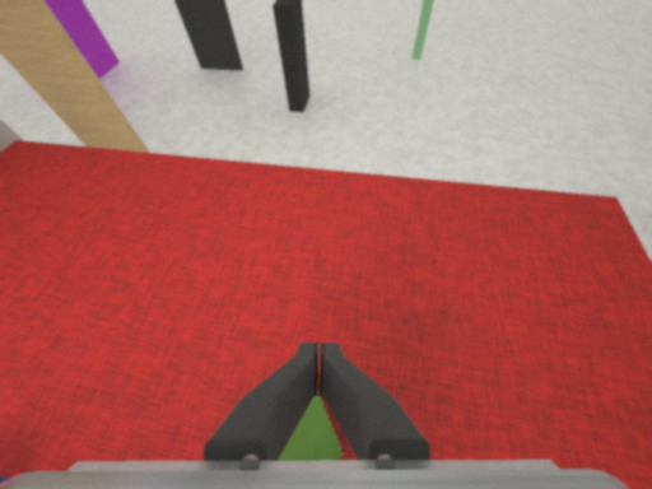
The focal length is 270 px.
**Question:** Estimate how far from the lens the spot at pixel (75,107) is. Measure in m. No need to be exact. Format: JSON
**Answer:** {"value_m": 1.0}

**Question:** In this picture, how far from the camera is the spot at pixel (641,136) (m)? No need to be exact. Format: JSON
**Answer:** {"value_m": 1.6}

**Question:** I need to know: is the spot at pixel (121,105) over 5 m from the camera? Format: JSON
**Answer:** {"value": false}

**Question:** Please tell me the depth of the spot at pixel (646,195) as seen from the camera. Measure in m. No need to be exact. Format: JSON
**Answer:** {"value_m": 1.4}

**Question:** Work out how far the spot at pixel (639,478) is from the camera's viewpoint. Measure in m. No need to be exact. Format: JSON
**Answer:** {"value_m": 0.3}

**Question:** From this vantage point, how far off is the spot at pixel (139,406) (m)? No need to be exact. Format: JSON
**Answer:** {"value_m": 0.3}

